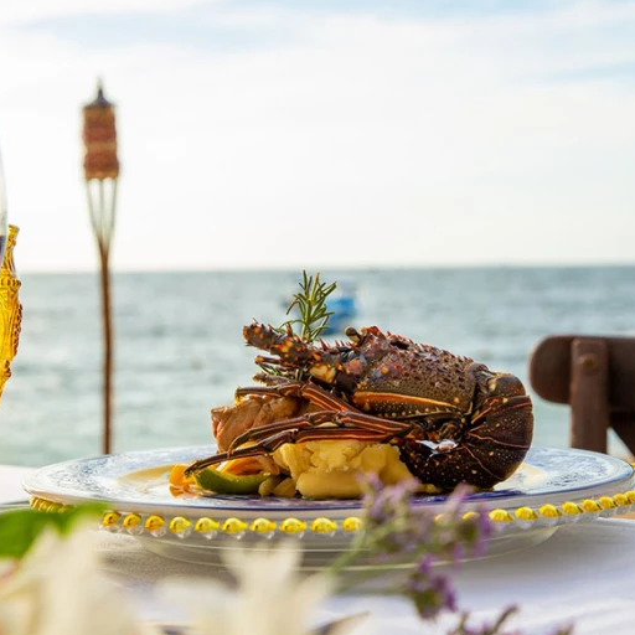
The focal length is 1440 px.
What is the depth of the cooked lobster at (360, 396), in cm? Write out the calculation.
Endpoints: (236, 396), (532, 416)
Physical size ~ 15.0 cm
Size in the image = sqrt((532 - 236)**2 + (416 - 396)**2) = 297 px
Distance from the camera = focal length * physical size / size in the image = 1440 * 15.0 / 297 = 72.7 cm
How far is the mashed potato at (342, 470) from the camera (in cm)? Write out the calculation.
Endpoints: (286, 470), (407, 468)
Physical size ~ 5.5 cm
Size in the image = sqrt((407 - 286)**2 + (470 - 468)**2) = 121 px
Distance from the camera = focal length * physical size / size in the image = 1440 * 5.5 / 121 = 65.5 cm
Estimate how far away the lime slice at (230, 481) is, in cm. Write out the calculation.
Endpoints: (194, 478), (260, 486)
Physical size ~ 3.1 cm
Size in the image = sqrt((260 - 194)**2 + (486 - 478)**2) = 66 px
Distance from the camera = focal length * physical size / size in the image = 1440 * 3.1 / 66 = 67.6 cm
